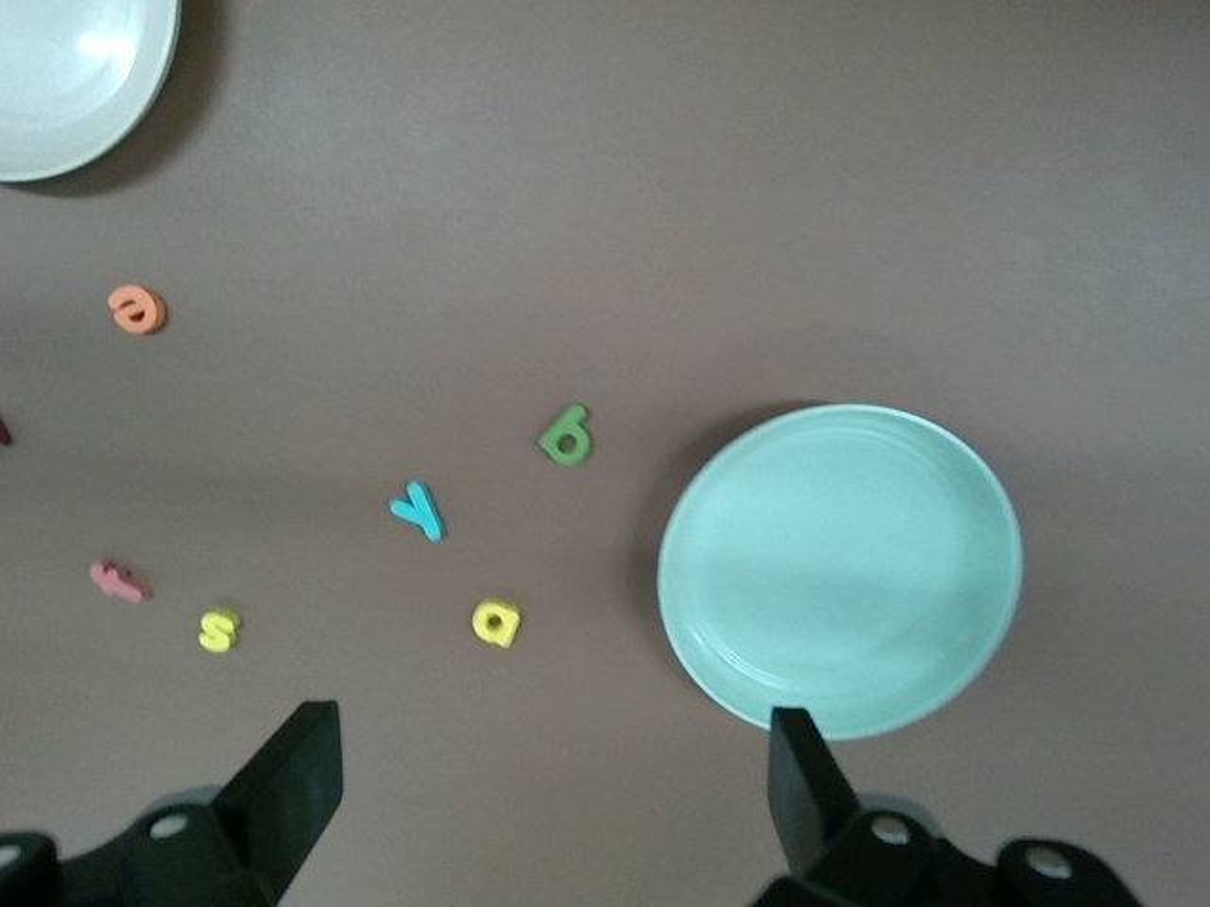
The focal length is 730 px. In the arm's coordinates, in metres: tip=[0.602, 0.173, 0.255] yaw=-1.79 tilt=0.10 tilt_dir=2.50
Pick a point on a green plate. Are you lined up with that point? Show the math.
Green plate: pixel (844, 567)
Spot straight below the gripper: (604, 466)
Offset right in the image ≈ 0.139 m
Offset up in the image ≈ -0.061 m
Image right, in the arm's axes = (cos(yaw), sin(yaw)) = (cos(-1.79), sin(-1.79)) = (-0.217, -0.976)
Image up, in the arm's axes = (-sin(yaw), cos(yaw)) = (0.976, -0.217)
Move = offset right · image right + offset up · image up = 0.139 · (-0.217, -0.976) + (-0.061) · (0.976, -0.217) = (-0.090, -0.122) m
New position = tip + move = (0.602, 0.173) + (-0.090, -0.122) = (0.512, 0.051) m
Distance to move = √((-0.090)² + (-0.122)²) = 0.152 m
Lined up (within 0.02 m)? 0.152 ≥ 0.02, so no
